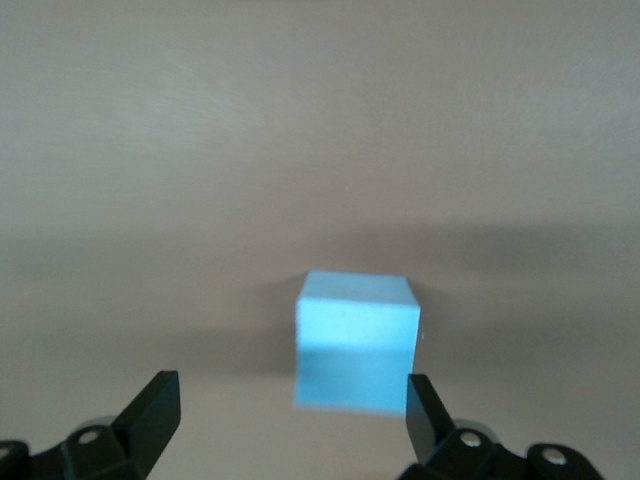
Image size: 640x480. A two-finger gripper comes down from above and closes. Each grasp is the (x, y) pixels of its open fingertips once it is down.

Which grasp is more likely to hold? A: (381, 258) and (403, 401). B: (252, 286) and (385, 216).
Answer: A

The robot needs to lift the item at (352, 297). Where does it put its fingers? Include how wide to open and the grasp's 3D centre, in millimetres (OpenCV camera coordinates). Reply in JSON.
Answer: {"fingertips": [[286, 328], [424, 338]], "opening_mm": 80, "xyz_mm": [19, 53, 225]}

